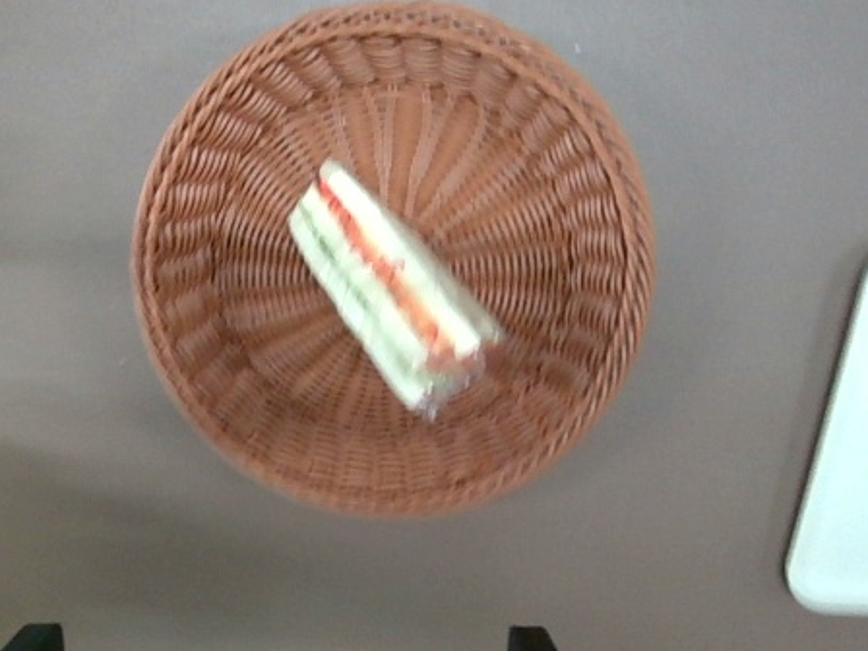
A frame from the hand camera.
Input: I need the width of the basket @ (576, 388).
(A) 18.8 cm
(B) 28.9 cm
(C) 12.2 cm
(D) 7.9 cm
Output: B
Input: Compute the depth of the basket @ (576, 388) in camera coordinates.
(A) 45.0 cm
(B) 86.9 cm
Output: A
